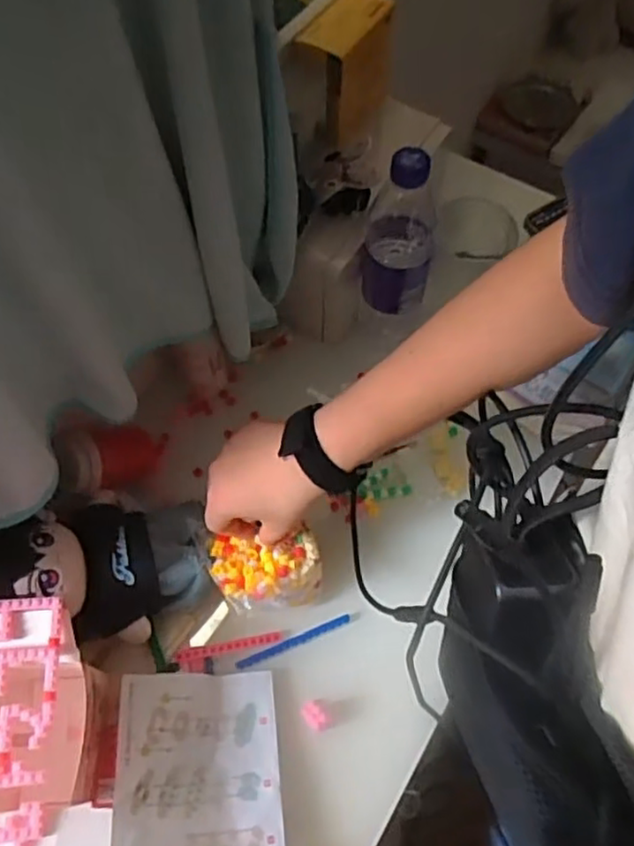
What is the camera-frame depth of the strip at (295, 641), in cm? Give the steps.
Opposite edges: (235, 667), (355, 615)
True size across the view: about 11.1 cm
Size in the image = sqrt((355 - 235)^2 + (667 - 615)^2) = 131 px
Focal length: about 650 px
Distance from the camera = focal length * true size / size in the image = 650 * 11.1 / 131 = 55.1 cm
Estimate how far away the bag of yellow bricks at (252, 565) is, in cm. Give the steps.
Opposite edges: (206, 566), (322, 566)
True size across the view: about 9.6 cm
Size in the image = 322 - 206 = 116 px
Distance from the camera = focal length * true size / size in the image = 650 * 9.6 / 116 = 53.8 cm
